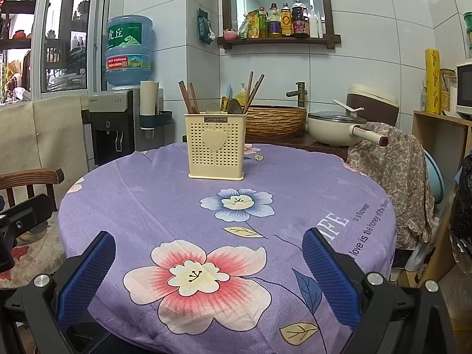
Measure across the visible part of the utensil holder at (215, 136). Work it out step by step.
Actual size ≈ 13.0 cm
Edges: (187, 144), (243, 147)
Size in the image = sqrt((243 - 187)^2 + (147 - 144)^2) = 56 px
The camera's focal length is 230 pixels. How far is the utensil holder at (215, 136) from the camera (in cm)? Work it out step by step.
Depth = focal length * actual size / size in the image = 230 * 13.0 / 56 = 53.4 cm
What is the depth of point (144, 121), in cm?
106.8
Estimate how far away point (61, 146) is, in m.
1.036
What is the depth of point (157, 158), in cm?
72.3
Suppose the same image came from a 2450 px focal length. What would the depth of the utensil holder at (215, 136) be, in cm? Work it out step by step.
Depth = focal length * actual size / size in the image = 2450 * 13.0 / 56 = 568.8 cm
